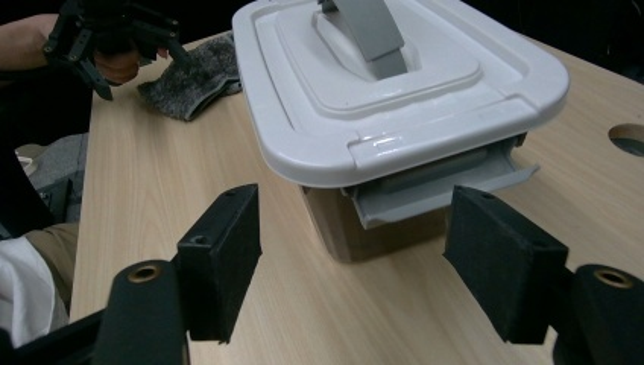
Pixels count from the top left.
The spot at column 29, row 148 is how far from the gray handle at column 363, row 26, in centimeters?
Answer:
About 192.5 centimeters
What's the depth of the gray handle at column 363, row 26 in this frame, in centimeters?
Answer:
About 18.6 centimeters
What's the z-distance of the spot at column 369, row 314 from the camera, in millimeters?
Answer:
About 232 millimeters
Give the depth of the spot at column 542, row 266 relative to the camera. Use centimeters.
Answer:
About 6.7 centimeters
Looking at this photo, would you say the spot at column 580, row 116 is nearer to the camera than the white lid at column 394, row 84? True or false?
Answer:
False
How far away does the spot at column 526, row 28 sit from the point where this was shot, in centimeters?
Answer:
About 146.8 centimeters
